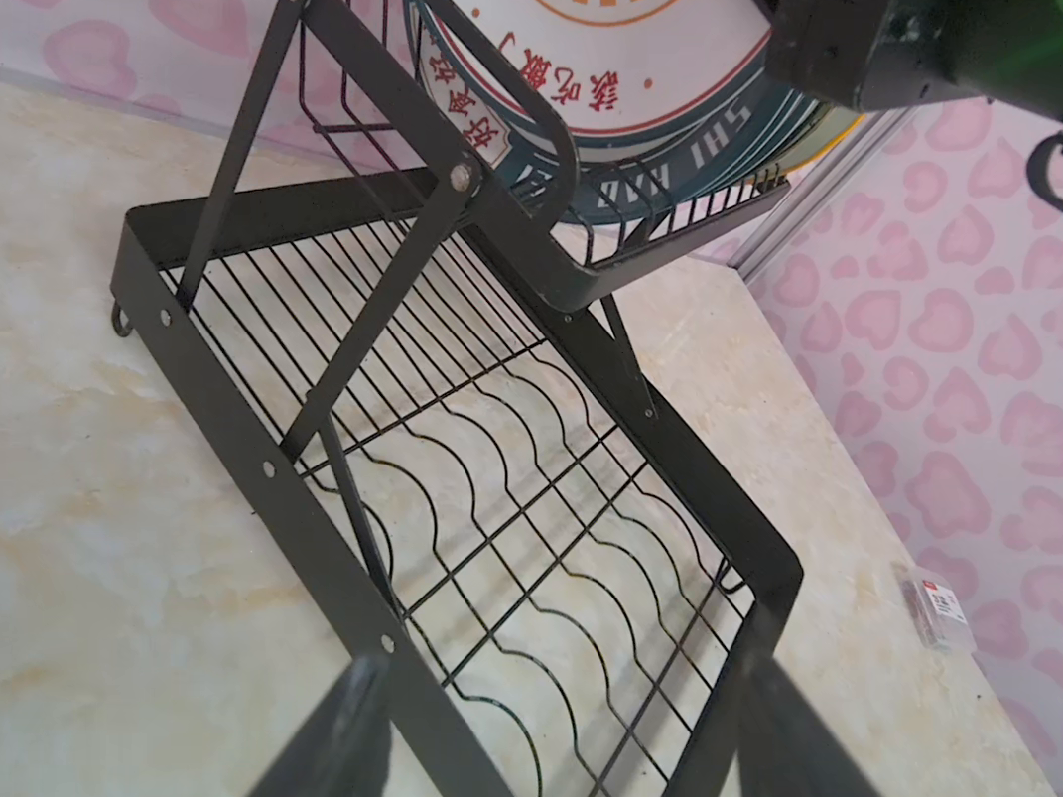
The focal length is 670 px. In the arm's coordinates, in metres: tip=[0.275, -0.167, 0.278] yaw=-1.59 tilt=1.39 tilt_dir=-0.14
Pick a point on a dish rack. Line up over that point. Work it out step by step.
Dish rack: at (520, 533)
Spot straight below the gripper: below the picture
Gap right in the picture: about 0.129 m
Gap up in the picture: about 0.209 m
Picture right, in the arm's axes = (cos(yaw), sin(yaw)) = (cos(-1.59), sin(-1.59)) = (-0.019, -1.000)
Picture up, in the arm's axes = (-sin(yaw), cos(yaw)) = (1.000, -0.019)
Move = gap right * picture right + gap up * picture up = 0.129 * (-0.019, -1.000) + 0.209 * (1.000, -0.019) = (0.207, -0.133) m
Target = tip + move = (0.275, -0.167) + (0.207, -0.133) = (0.482, -0.300) m
Length of the move = sqrt(0.207^2 + (-0.133)^2) = 0.246 m
Already lined up (within 0.02 m)? 0.246 >= 0.02, so no
